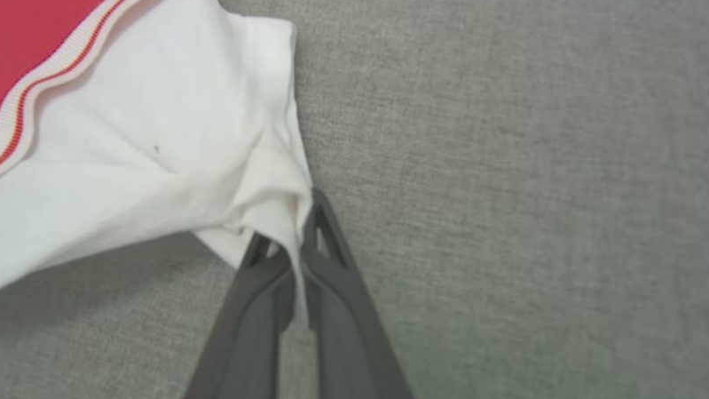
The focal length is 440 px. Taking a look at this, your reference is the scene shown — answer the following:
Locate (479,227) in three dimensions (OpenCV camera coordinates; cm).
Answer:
(3.7, 0.8, 13.7)

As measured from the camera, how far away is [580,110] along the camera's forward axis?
0.509 ft

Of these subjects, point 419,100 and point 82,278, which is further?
point 419,100

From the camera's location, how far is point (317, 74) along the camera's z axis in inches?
6.05

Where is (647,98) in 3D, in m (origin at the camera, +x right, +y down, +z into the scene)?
(0.100, -0.035, 0.159)

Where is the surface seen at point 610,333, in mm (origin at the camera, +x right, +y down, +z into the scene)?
(69, 36, 129)

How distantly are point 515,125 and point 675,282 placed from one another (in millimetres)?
63

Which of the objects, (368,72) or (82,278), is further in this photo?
(368,72)

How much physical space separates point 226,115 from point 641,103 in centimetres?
13.9

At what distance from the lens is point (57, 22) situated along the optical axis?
146 mm

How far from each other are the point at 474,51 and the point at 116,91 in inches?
4.95

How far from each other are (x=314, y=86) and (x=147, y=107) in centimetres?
5.7

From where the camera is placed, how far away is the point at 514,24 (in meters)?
0.169

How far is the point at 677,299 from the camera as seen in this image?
13.3 centimetres

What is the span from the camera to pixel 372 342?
0.068m

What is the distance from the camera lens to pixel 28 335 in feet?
0.385

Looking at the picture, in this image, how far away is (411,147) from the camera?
0.475 feet

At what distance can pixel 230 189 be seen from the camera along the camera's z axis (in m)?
0.114

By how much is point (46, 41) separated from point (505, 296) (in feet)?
0.583

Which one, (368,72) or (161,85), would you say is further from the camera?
(368,72)

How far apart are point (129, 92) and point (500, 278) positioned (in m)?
0.127
